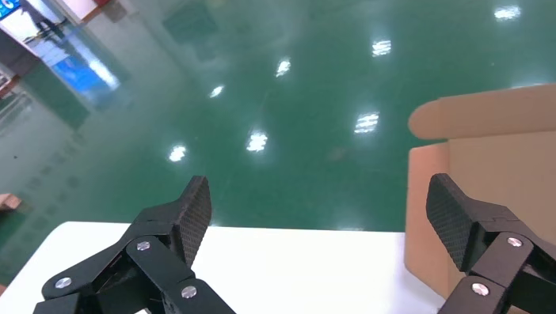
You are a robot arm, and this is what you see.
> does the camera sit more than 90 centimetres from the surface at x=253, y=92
Yes.
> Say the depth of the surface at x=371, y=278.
~42.2 centimetres.
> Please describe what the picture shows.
The picture shows two black gripper fingers above a white surface, with an open brown cardboard box on the right and a shiny green floor reflecting lights in the background.
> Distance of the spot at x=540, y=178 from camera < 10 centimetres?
No.
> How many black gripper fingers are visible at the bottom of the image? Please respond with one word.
Two
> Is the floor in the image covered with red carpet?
No, the floor is a glossy green surface.
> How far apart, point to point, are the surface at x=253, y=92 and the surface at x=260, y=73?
~17.1 centimetres.
